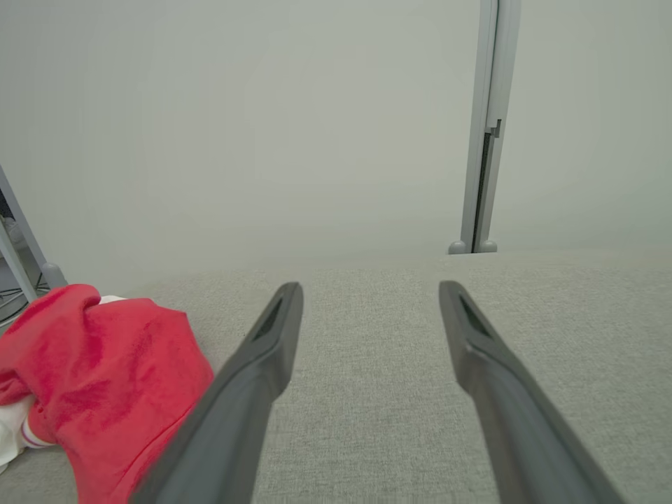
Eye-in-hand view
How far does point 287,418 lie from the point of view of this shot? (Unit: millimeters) about 241 mm
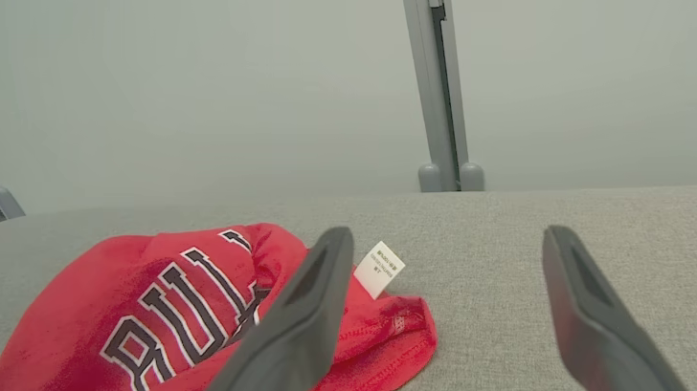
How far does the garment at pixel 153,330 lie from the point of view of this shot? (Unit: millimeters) about 282 mm
